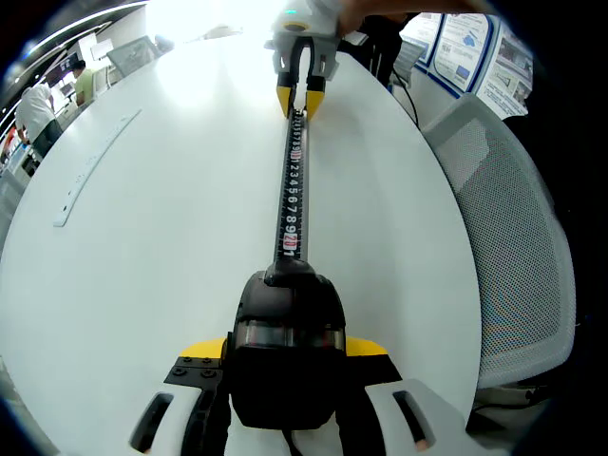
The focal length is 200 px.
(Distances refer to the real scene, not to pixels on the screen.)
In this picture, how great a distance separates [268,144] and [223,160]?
2.18 inches

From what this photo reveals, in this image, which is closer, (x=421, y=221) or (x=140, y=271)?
(x=140, y=271)

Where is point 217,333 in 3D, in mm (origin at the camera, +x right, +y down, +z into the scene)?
(-60, 73, 134)

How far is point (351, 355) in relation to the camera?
0.261 ft

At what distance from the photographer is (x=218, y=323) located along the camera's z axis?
0.138 m

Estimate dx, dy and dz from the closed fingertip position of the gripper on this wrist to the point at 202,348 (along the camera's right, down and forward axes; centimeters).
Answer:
(-4.8, -0.6, -3.6)

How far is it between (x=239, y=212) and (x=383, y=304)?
149 millimetres

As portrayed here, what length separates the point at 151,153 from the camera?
0.220m

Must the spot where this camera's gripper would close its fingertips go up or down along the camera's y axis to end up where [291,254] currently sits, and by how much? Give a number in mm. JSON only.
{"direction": "up", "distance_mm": 47}

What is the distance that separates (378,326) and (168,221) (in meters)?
0.214

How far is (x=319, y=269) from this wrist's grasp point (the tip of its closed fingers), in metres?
0.057

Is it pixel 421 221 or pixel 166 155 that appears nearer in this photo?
pixel 421 221

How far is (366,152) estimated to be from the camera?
0.725ft

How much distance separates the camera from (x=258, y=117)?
0.247 metres

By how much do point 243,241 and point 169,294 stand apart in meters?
0.082

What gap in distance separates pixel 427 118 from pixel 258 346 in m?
0.452

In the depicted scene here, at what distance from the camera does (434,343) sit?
132 millimetres

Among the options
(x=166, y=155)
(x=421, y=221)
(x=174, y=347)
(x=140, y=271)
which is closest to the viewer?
(x=174, y=347)

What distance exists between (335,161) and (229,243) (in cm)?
14.4

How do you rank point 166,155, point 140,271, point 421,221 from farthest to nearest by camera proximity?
point 166,155 → point 421,221 → point 140,271

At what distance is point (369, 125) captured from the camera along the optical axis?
24.9 centimetres

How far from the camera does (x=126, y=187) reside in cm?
19.3

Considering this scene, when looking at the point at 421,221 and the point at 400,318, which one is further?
the point at 421,221

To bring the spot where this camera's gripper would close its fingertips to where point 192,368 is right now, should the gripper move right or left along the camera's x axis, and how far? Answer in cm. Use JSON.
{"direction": "left", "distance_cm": 4.7}

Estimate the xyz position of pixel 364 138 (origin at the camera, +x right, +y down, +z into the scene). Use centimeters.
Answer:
(9.2, -13.4, 23.4)

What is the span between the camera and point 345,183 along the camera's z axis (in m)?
0.197

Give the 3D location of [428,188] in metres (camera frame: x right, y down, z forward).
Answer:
(0.165, -0.062, 0.204)
